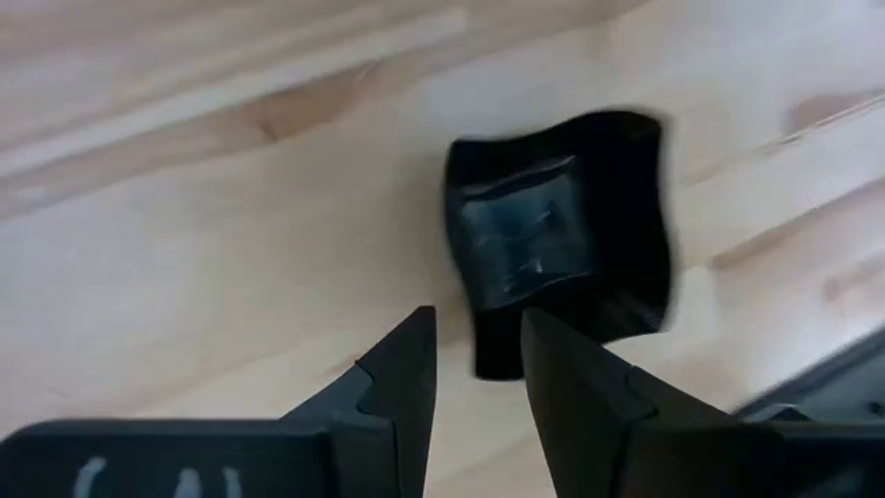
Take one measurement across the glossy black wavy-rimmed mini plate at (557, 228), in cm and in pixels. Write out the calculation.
Physical size ≈ 8.6 cm
Edges: (458, 265), (664, 223)
Size in pixels = √((664 − 458)² + (265 − 223)²) = 210 px
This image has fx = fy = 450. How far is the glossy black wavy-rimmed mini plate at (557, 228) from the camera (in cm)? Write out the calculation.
Distance from the camera = focal length × physical size ÷ size in pixels = 450 × 8.6 ÷ 210 = 18.4 cm
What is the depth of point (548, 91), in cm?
18.3
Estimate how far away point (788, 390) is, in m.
0.260
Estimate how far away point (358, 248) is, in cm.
17.1
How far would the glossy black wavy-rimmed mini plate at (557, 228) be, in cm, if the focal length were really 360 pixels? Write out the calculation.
Distance from the camera = focal length × physical size ÷ size in pixels = 360 × 8.6 ÷ 210 = 14.7 cm
